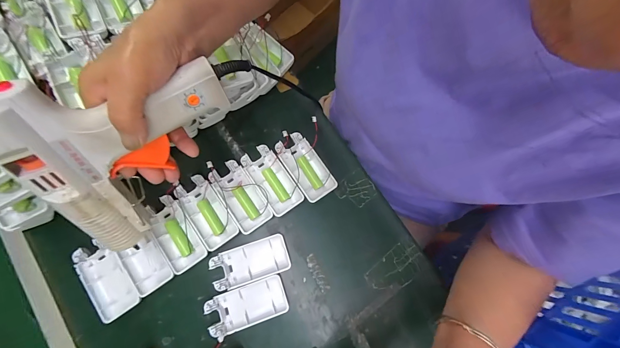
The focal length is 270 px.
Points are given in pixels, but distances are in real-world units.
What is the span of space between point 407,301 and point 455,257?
0.297m

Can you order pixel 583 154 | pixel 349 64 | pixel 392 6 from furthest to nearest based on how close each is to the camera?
pixel 349 64, pixel 392 6, pixel 583 154

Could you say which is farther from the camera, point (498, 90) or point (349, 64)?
point (349, 64)

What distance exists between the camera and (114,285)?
0.328 metres

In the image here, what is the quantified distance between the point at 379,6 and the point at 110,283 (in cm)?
42.1

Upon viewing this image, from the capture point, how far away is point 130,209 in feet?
0.825

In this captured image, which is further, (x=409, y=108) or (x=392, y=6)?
(x=409, y=108)

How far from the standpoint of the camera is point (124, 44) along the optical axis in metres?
0.181

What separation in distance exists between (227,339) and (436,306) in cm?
26.0

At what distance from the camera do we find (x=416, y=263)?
1.145 ft

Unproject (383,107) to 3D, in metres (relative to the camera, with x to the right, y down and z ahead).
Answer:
(0.073, -0.066, 0.264)

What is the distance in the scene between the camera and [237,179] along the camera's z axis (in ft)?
1.173

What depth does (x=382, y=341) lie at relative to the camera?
0.328 meters

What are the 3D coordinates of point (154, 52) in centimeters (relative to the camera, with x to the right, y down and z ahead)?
(-10.9, -8.6, 18.8)

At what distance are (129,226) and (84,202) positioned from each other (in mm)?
53

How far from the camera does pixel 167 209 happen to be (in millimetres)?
344

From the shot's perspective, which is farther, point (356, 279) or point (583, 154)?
point (356, 279)

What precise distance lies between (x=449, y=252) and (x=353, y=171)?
0.365 metres

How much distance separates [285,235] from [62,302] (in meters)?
0.271

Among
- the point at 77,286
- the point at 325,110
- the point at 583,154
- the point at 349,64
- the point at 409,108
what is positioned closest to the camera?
the point at 583,154

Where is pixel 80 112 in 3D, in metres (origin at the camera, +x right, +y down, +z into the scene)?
(-0.165, -0.044, 0.191)

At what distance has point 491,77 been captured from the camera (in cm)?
18.4

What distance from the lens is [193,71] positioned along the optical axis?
0.682 feet
